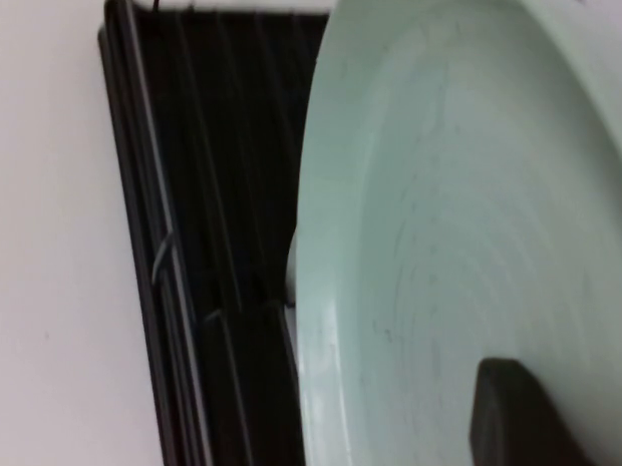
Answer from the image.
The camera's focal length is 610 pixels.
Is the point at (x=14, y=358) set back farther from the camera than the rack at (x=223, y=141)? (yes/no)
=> No
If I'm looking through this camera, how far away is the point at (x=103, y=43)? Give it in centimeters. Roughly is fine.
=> Approx. 41 cm
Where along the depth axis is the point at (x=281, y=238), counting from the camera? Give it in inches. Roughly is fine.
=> Approx. 16 in
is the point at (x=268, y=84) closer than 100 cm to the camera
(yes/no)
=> Yes
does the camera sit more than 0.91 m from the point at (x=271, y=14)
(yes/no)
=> No
